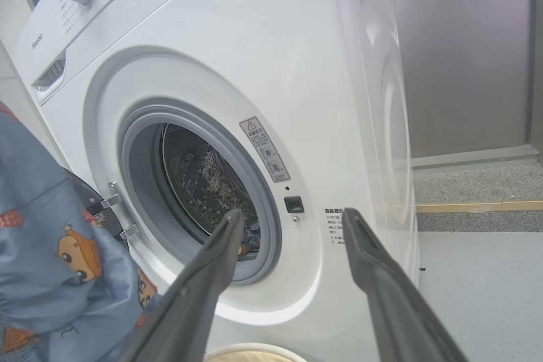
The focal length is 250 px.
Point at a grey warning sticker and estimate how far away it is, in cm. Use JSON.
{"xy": [265, 150], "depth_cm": 29.8}
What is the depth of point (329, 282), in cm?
32.4
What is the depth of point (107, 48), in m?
0.32
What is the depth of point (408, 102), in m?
1.05
